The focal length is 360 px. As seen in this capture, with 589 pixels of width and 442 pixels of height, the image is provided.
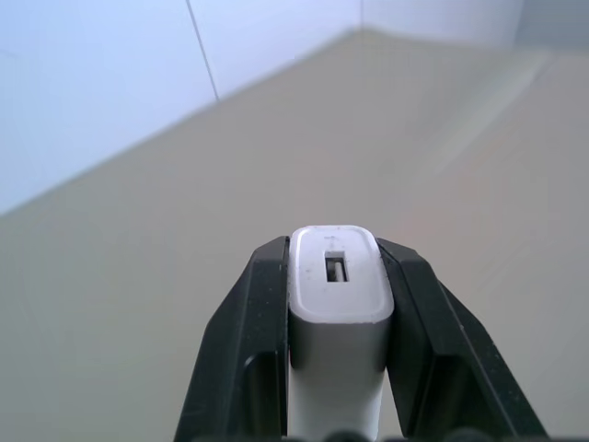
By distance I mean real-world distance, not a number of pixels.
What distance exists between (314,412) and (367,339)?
27 millimetres

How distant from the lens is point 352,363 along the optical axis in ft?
0.244

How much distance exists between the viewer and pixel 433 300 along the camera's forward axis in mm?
68

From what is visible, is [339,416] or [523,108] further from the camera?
[523,108]

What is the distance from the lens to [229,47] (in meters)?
0.585

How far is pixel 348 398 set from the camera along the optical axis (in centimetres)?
8.1

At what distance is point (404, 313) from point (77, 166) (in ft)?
1.776

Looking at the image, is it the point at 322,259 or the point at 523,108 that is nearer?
the point at 322,259

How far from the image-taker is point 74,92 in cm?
45.9

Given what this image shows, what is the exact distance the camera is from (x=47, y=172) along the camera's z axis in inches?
18.60

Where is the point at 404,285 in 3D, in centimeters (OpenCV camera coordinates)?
(2.2, 1.3, 7.3)

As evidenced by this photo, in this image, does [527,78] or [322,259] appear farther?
[527,78]

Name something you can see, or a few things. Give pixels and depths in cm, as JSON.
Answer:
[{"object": "white charger", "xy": [338, 303], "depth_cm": 7.2}]

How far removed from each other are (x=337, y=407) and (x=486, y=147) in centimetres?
38.4

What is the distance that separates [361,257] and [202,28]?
1.858ft

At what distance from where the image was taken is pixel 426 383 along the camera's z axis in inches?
2.44

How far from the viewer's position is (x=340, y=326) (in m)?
0.069

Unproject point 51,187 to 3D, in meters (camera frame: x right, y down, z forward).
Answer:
(-0.324, -0.045, 0.480)
